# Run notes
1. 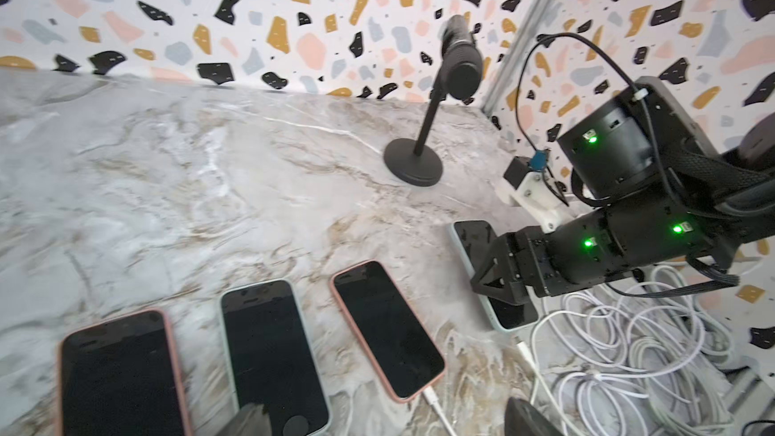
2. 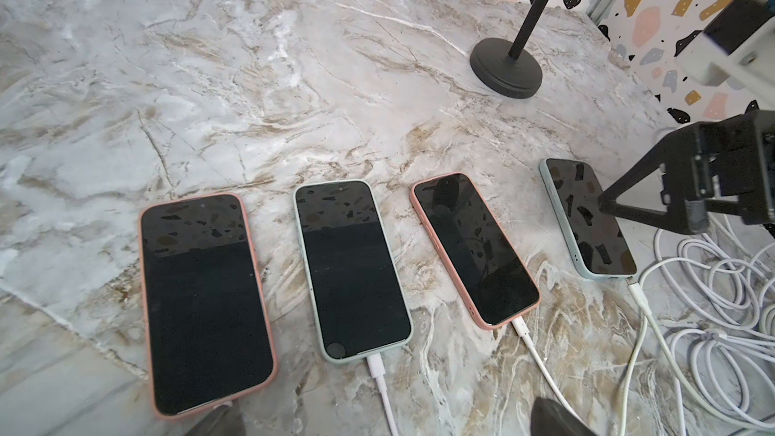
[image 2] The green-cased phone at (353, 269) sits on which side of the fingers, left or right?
Left, I think.
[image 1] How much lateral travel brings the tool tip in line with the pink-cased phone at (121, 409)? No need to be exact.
Close to 20 cm to the left.
